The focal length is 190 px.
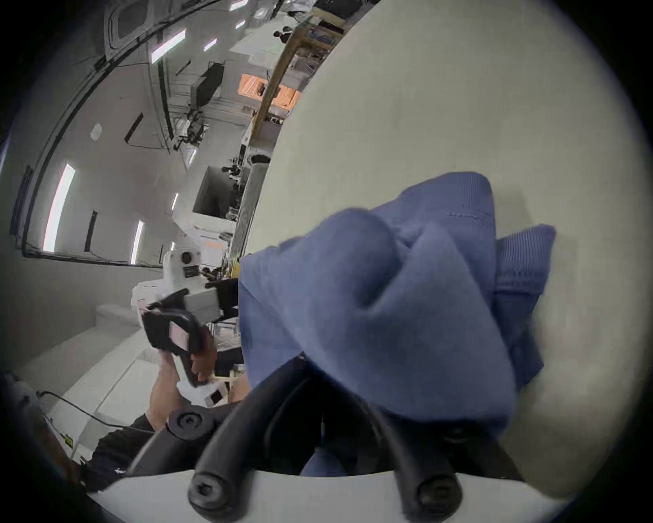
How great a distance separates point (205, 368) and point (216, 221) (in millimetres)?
7254

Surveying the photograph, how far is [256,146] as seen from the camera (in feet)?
7.374

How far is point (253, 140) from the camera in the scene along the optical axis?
213.8cm

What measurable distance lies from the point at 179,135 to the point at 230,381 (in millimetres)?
6982

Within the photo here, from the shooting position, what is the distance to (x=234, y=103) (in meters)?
5.293

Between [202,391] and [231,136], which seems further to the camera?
[231,136]

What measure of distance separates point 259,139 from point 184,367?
2.778 m

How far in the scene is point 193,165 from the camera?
18.213 feet

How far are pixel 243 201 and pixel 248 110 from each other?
22.482ft

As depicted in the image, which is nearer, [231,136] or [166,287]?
[166,287]

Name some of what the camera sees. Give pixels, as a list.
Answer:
- stitched hem (519, 273)

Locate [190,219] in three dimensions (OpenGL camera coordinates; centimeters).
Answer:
(-490.2, 153.1, -574.6)

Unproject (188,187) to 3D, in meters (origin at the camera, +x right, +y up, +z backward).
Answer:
(-5.066, 2.722, -5.576)

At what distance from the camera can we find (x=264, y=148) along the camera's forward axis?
2.304m

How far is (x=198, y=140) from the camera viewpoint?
5.551m

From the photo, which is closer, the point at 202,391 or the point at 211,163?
the point at 202,391

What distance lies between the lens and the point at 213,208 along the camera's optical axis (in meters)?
6.717

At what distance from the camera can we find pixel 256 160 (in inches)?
101.30
